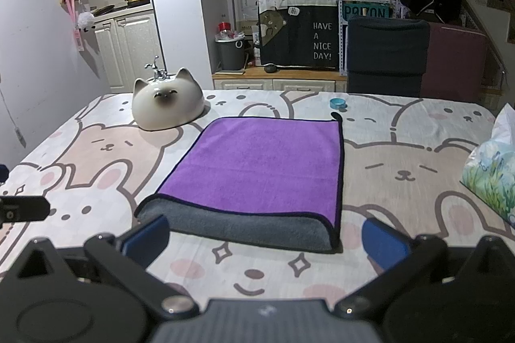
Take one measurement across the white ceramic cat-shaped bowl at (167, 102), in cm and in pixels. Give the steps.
Physical size ≈ 11.6 cm
Opposite edges: (161, 78), (173, 127)
Size in pixels = √((173 − 161)² + (127 − 78)²) = 50 px
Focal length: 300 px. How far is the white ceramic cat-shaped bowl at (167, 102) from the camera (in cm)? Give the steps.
Depth = focal length × physical size / size in pixels = 300 × 11.6 / 50 = 69.6 cm
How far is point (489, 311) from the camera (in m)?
0.043
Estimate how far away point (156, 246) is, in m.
0.115
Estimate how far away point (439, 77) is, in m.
1.732
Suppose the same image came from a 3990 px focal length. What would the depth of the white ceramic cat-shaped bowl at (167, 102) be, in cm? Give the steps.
Depth = focal length × physical size / size in pixels = 3990 × 11.6 / 50 = 925.7 cm
